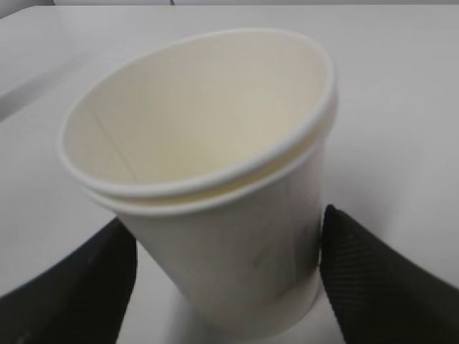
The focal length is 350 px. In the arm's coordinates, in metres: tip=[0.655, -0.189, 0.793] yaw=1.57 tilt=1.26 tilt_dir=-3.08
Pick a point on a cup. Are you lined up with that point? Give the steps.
Cup: at (216, 165)
Where the gripper would land if it went straight down: (241, 280)
Error right in the image ≈ -0.003 m
Error up in the image ≈ 0.029 m
Image right, in the arm's axes = (cos(yaw), sin(yaw)) = (cos(1.57), sin(1.57)) = (0.001, 1.000)
Image up, in the arm's axes = (-sin(yaw), cos(yaw)) = (-1.000, 0.001)
Move = error right · image right + error up · image up = -0.003 · (0.001, 1.000) + 0.029 · (-1.000, 0.001) = (-0.029, -0.003) m
Goal = tip + move = (0.655, -0.189) + (-0.029, -0.003) = (0.626, -0.192) m
Length of the move = √((-0.029)² + (-0.003)²) = 0.029 m
Lined up (within 0.02 m)? 0.029 ≥ 0.02, so no
